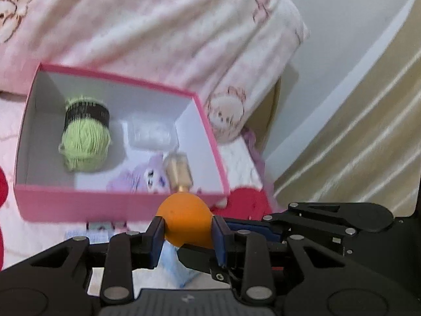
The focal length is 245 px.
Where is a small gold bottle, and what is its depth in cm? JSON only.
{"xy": [179, 171], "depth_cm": 41.1}
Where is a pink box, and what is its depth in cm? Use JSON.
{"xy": [119, 200], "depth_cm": 28.6}
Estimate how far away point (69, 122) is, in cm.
33.0
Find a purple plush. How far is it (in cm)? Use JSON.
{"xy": [140, 178], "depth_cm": 38.6}
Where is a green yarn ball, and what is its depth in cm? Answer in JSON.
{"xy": [85, 142], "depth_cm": 31.8}
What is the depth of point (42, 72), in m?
0.300
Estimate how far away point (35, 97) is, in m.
0.331
